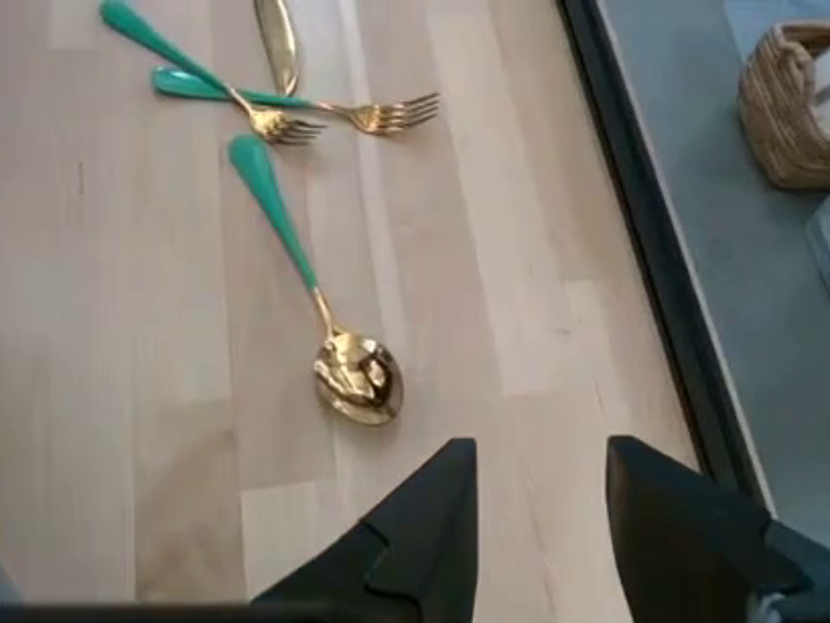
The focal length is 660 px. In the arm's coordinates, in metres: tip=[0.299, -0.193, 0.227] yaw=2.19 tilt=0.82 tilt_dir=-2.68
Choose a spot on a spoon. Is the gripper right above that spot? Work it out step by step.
Spoon: pixel (358, 372)
Spot straight below the gripper: (413, 608)
Gap right in the image ≈ -0.035 m
Gap up in the image ≈ 0.110 m
Image right, in the arm's axes = (cos(yaw), sin(yaw)) = (cos(2.19), sin(2.19)) = (-0.580, 0.814)
Image up, in the arm's axes = (-sin(yaw), cos(yaw)) = (-0.814, -0.580)
Move = gap right · image right + gap up · image up = -0.035 · (-0.580, 0.814) + 0.110 · (-0.814, -0.580) = (-0.069, -0.092) m
Target = tip + move = (0.299, -0.193) + (-0.069, -0.092) = (0.230, -0.285) m
Distance to move = √((-0.069)² + (-0.092)²) = 0.115 m
Lined up (within 0.02 m)? 0.115 ≥ 0.02, so no
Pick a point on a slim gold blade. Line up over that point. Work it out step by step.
Slim gold blade: pixel (281, 43)
Spot straight below the gripper: (413, 608)
Gap right in the image ≈ -0.103 m
Gap up in the image ≈ 0.338 m
Image right, in the arm's axes = (cos(yaw), sin(yaw)) = (cos(2.19), sin(2.19)) = (-0.580, 0.814)
Image up, in the arm's axes = (-sin(yaw), cos(yaw)) = (-0.814, -0.580)
Move = gap right · image right + gap up · image up = -0.103 · (-0.580, 0.814) + 0.338 · (-0.814, -0.580) = (-0.215, -0.280) m
Target = tip + move = (0.299, -0.193) + (-0.215, -0.280) = (0.084, -0.473) m
Distance to move = √((-0.215)² + (-0.280)²) = 0.353 m
Lined up to begin with (within 0.02 m)? 0.353 ≥ 0.02, so no
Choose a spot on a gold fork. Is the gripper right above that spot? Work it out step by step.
Gold fork: pixel (384, 120)
Spot straight below the gripper: (413, 608)
Gap right in the image ≈ -0.032 m
Gap up in the image ≈ 0.283 m
Image right, in the arm's axes = (cos(yaw), sin(yaw)) = (cos(2.19), sin(2.19)) = (-0.580, 0.814)
Image up, in the arm's axes = (-sin(yaw), cos(yaw)) = (-0.814, -0.580)
Move = gap right · image right + gap up · image up = -0.032 · (-0.580, 0.814) + 0.283 · (-0.814, -0.580) = (-0.212, -0.190) m
Target = tip + move = (0.299, -0.193) + (-0.212, -0.190) = (0.087, -0.383) m
Distance to move = √((-0.212)² + (-0.190)²) = 0.285 m
Lined up (within 0.02 m)? 0.285 ≥ 0.02, so no
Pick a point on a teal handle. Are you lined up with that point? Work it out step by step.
Teal handle: pixel (248, 155)
Spot straight below the gripper: (413, 608)
Gap right in the image ≈ -0.109 m
Gap up in the image ≈ 0.245 m
Image right, in the arm's axes = (cos(yaw), sin(yaw)) = (cos(2.19), sin(2.19)) = (-0.580, 0.814)
Image up, in the arm's axes = (-sin(yaw), cos(yaw)) = (-0.814, -0.580)
Move = gap right · image right + gap up · image up = -0.109 · (-0.580, 0.814) + 0.245 · (-0.814, -0.580) = (-0.136, -0.231) m
Target = tip + move = (0.299, -0.193) + (-0.136, -0.231) = (0.163, -0.424) m
Distance to move = √((-0.136)² + (-0.231)²) = 0.268 m
Lined up (within 0.02 m)? 0.268 ≥ 0.02, so no
